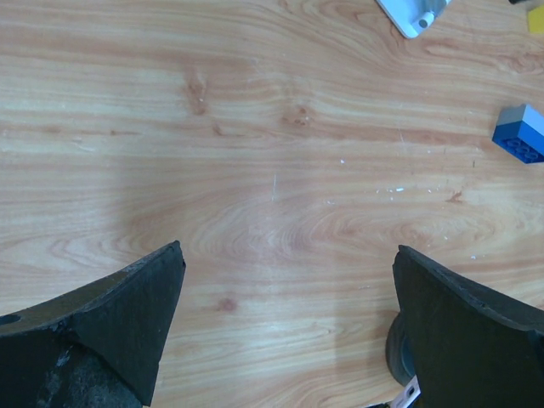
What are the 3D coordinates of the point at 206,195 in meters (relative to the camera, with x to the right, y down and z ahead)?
(-0.052, -0.006, 0.295)

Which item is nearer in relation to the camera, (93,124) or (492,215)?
(93,124)

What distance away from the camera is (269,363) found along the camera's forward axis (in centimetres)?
31.3

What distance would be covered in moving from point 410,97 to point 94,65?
0.282m

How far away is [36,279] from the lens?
25.7 centimetres

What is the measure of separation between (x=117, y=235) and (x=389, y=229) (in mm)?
242

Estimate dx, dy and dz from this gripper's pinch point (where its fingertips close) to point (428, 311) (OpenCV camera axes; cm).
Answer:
(4.2, 1.4, -3.9)

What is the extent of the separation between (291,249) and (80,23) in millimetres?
232

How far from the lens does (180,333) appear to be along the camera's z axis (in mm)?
289

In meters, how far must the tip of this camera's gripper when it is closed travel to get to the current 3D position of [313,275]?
0.186

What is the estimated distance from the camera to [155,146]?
11.10 inches

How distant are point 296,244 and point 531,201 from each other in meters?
0.312

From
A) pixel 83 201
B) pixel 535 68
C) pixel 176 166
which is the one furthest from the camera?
pixel 535 68

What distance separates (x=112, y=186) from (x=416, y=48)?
31.4cm

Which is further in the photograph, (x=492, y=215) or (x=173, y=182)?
(x=492, y=215)

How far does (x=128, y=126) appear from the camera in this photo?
0.276 m

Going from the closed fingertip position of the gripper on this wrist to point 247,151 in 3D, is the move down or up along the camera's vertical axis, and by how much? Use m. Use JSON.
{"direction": "up", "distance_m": 0.062}

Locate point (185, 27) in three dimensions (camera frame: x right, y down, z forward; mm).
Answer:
(-67, -137, 289)

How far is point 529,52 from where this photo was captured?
421 mm

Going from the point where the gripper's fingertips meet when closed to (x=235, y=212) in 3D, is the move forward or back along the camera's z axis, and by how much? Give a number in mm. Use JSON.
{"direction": "forward", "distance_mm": 154}

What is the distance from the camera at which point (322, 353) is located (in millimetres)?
330

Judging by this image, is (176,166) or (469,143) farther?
(469,143)

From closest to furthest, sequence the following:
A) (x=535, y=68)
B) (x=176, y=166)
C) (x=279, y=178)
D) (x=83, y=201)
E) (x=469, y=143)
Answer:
1. (x=83, y=201)
2. (x=176, y=166)
3. (x=279, y=178)
4. (x=469, y=143)
5. (x=535, y=68)

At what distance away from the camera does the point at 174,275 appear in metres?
0.137

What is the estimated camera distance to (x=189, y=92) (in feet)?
0.952

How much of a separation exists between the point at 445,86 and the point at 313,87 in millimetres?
157

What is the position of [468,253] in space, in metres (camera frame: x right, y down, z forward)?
(0.216, 0.055, 0.390)
